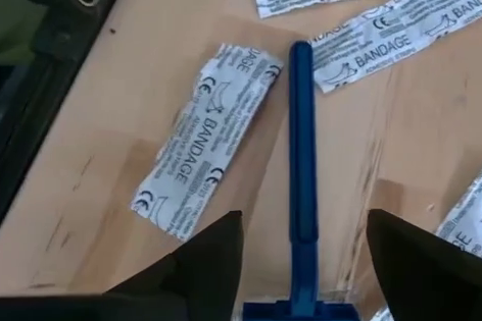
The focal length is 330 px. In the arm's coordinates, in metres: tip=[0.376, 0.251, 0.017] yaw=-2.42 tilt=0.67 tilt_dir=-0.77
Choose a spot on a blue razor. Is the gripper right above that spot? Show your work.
Blue razor: pixel (301, 185)
Going straight down, the gripper lands at: (311, 222)
Gap right in the image ~ -0.003 m
Gap up in the image ~ 0.013 m
Image right, in the arm's axes = (cos(yaw), sin(yaw)) = (cos(-2.42), sin(-2.42)) = (-0.751, -0.661)
Image up, in the arm's axes = (-sin(yaw), cos(yaw)) = (0.661, -0.751)
Move = gap right * image right + gap up * image up = -0.003 * (-0.751, -0.661) + 0.013 * (0.661, -0.751) = (0.011, -0.008) m
Target = tip + move = (0.376, 0.251) + (0.011, -0.008) = (0.387, 0.243) m
Distance to move = sqrt(0.011**2 + (-0.008)**2) = 0.014 m
Lined up (within 0.02 m)? 0.014 < 0.02, so yes
